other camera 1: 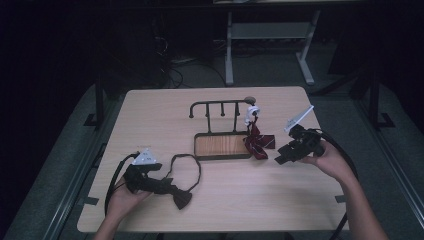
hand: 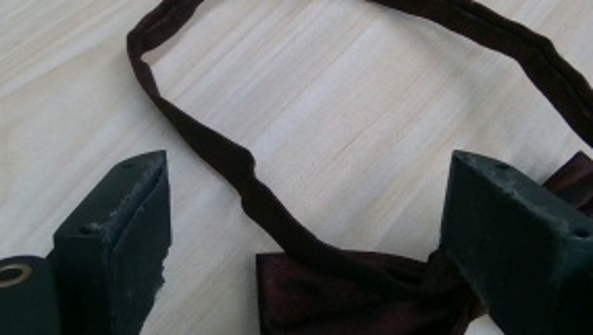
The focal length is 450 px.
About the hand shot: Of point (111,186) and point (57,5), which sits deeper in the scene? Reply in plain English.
Point (57,5) is further away.
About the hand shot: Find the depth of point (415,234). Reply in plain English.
Roughly 5.7 inches.
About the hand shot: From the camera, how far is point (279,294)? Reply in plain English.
About 5.1 inches from the camera.
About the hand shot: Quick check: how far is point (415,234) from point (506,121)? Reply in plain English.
roughly 2.3 inches
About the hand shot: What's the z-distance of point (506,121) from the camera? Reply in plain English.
The camera is 6.6 inches from point (506,121).
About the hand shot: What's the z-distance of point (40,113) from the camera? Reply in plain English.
I'd estimate 5.8 inches.
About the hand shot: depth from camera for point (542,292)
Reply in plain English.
2.8 inches or so.
